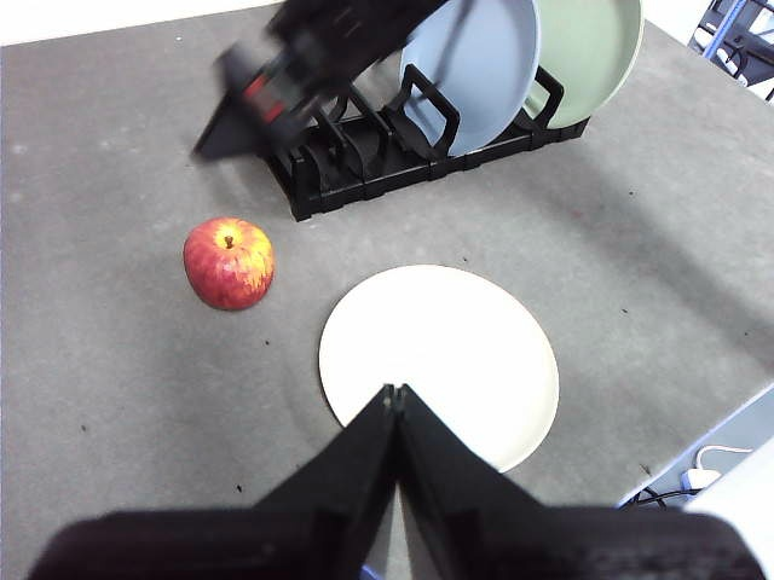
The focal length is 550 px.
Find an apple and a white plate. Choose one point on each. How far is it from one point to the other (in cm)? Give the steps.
Apple: at (226, 250), depth ≈ 44.9 cm
White plate: at (433, 329), depth ≈ 50.0 cm
Gap across the image ≈ 18.5 cm
Depth gap = 50.0 − 44.9 = 5.1 cm
Distance = √(gap across the image² + depth gap²) = √(18.5² + 5.1²) = 19.2 cm
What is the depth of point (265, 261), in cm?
46.5
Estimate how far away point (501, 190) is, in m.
0.635
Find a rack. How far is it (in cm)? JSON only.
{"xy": [396, 151], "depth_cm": 62.6}
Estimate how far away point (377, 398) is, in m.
0.121
